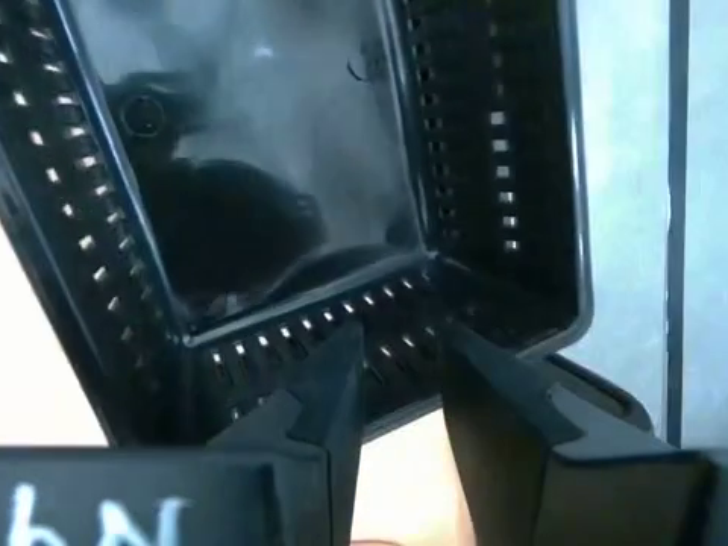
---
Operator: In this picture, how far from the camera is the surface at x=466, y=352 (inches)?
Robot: About 3.6 inches.
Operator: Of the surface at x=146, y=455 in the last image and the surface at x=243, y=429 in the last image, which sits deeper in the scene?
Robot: It would be the surface at x=243, y=429 in the last image.
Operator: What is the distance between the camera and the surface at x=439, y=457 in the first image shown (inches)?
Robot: It's about 8.4 inches away.
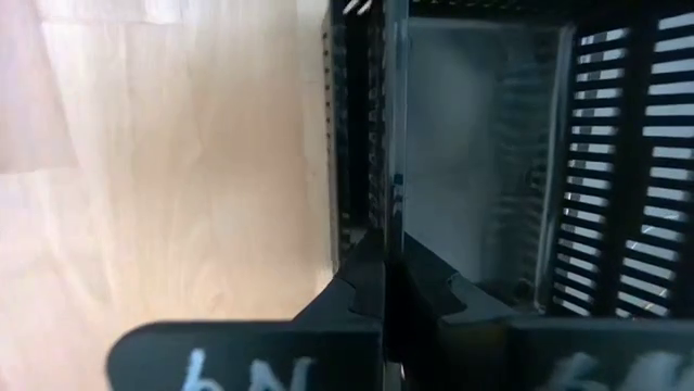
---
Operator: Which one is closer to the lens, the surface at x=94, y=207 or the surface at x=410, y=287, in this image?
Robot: The surface at x=410, y=287, by the look of it.
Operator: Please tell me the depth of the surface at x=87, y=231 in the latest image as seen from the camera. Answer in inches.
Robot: I'd estimate 5.6 inches.
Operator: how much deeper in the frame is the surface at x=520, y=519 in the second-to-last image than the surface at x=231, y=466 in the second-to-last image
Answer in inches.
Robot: by 1.2 inches
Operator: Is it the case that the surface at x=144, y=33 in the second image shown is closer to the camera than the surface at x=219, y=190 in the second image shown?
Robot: Yes.
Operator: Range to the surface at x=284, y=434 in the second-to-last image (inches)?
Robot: 2.5 inches from the camera.
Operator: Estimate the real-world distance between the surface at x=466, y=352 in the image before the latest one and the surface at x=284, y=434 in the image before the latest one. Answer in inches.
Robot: They're about 1.6 inches apart.
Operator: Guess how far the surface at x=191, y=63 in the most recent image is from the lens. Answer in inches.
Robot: The camera is 5.5 inches from the surface at x=191, y=63 in the most recent image.
